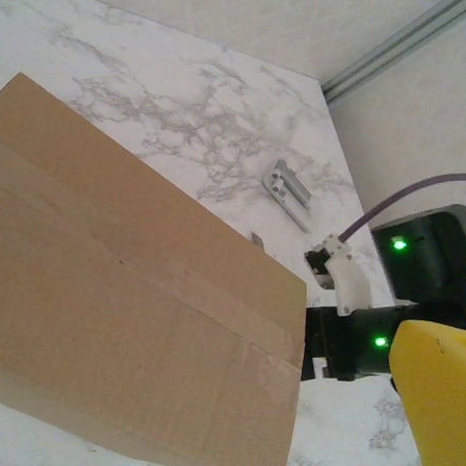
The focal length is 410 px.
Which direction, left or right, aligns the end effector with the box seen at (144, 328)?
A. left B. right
A.

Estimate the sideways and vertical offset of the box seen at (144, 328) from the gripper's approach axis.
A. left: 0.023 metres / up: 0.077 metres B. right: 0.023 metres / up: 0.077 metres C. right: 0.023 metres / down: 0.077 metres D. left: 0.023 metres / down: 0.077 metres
D.

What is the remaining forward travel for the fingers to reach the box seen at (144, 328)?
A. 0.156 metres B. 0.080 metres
B.

